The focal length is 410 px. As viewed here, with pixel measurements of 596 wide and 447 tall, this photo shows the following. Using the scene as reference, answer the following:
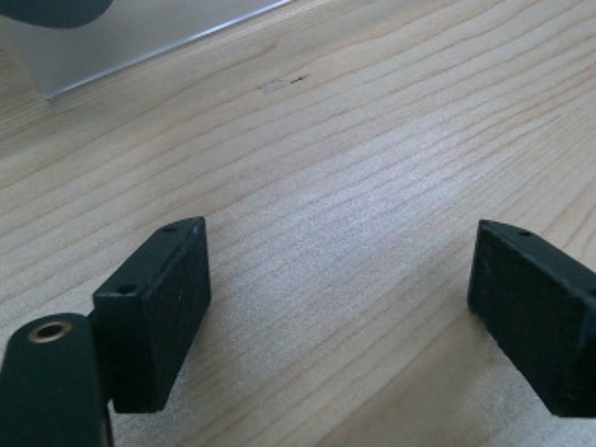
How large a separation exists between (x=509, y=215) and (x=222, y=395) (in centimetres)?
12.9

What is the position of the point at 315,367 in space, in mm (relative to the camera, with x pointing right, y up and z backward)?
(6, -48, -134)

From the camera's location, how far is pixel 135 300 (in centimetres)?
7.3

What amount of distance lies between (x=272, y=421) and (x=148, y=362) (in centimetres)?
6.2

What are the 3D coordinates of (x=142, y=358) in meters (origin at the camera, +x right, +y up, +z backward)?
(-0.029, -0.025, -0.076)

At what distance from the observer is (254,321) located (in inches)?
5.34

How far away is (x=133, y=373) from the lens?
77 millimetres

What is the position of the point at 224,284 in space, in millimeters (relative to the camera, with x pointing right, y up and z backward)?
(-25, -21, -139)

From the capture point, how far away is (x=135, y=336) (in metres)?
0.075

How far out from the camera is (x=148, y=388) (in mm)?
78

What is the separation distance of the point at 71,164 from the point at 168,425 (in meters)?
0.116

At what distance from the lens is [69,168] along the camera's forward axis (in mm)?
165

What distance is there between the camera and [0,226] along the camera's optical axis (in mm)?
149

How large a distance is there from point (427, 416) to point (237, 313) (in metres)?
0.070

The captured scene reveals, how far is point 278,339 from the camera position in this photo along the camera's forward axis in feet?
0.452

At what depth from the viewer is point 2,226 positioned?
149mm
